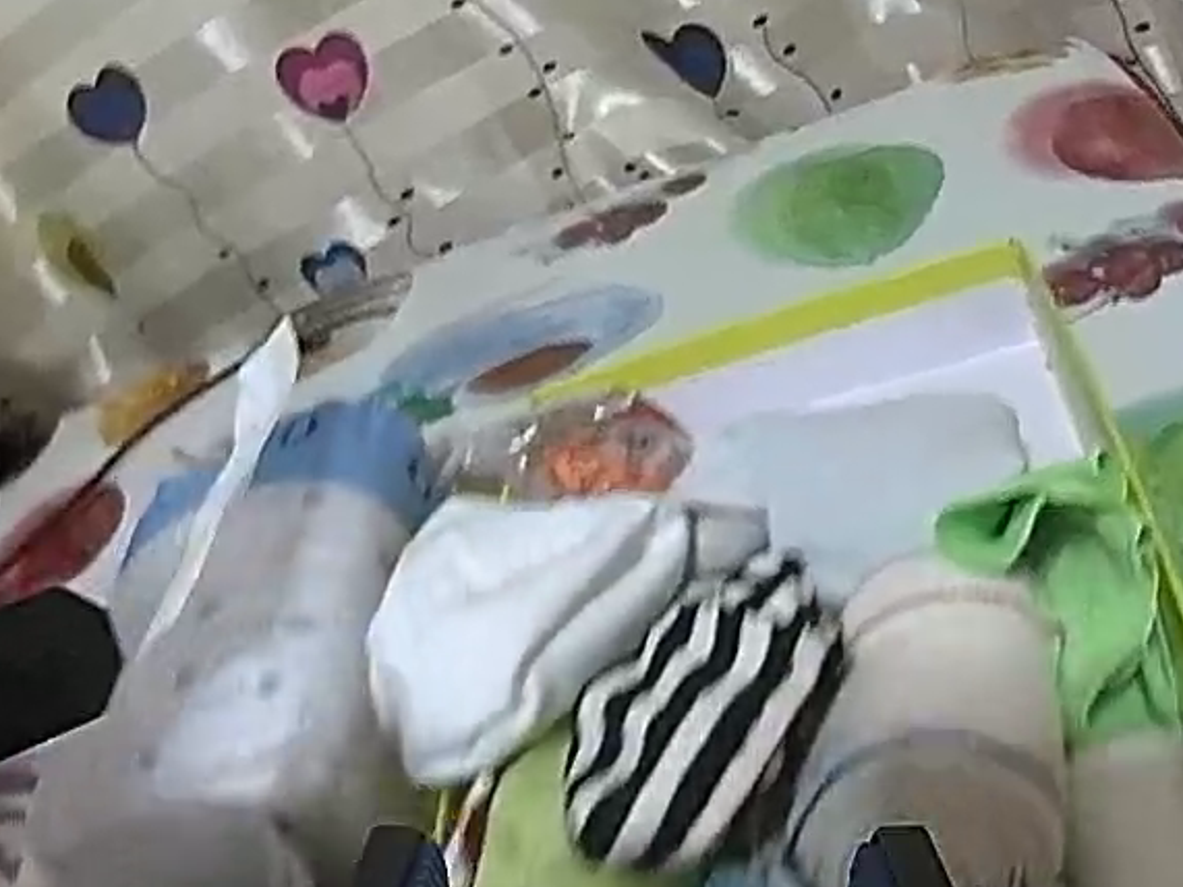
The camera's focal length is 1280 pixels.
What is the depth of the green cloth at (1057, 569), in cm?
23.0
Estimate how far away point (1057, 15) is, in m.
0.602
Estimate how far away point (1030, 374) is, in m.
0.342
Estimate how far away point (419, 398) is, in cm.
48.1
